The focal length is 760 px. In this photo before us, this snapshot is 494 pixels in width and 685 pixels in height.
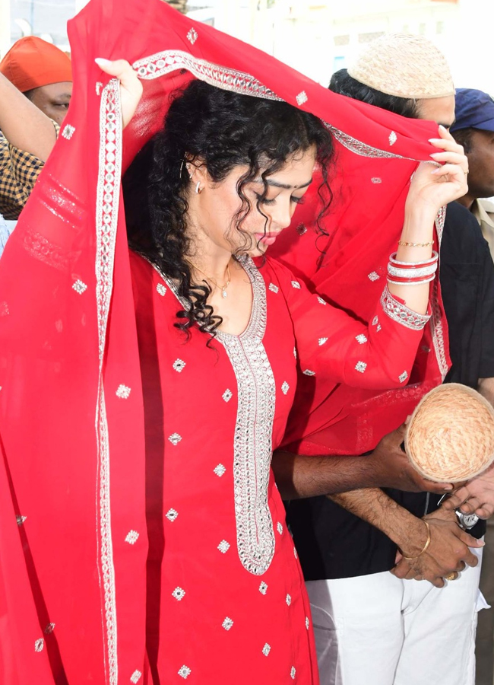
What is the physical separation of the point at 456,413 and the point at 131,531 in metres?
0.77

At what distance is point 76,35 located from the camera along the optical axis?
1.00 m

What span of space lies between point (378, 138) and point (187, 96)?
1.11 feet

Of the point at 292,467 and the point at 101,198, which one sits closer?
the point at 101,198

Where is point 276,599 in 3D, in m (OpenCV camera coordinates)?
(0.06, 0.48, 1.43)

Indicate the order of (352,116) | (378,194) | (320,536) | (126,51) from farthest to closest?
(320,536), (378,194), (352,116), (126,51)

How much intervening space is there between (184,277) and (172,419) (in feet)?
0.84

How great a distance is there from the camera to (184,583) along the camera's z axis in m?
1.32

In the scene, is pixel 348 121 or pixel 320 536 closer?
pixel 348 121

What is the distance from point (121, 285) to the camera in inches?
43.2

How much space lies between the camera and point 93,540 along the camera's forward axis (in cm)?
112

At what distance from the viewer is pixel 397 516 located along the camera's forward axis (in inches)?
75.5

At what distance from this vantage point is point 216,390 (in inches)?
51.5

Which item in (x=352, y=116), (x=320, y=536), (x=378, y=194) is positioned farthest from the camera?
(x=320, y=536)

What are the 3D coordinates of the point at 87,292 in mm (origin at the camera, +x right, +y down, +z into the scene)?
(-222, -70, 1063)

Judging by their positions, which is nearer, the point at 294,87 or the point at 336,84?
the point at 294,87

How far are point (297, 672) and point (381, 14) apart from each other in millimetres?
5527

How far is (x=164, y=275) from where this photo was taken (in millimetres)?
1342

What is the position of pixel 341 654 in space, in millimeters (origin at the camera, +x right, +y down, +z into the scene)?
(243, 798, 1952)

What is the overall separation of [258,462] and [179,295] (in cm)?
33

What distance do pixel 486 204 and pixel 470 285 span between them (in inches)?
34.9

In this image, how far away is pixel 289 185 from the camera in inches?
51.2

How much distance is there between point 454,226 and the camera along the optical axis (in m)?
2.05
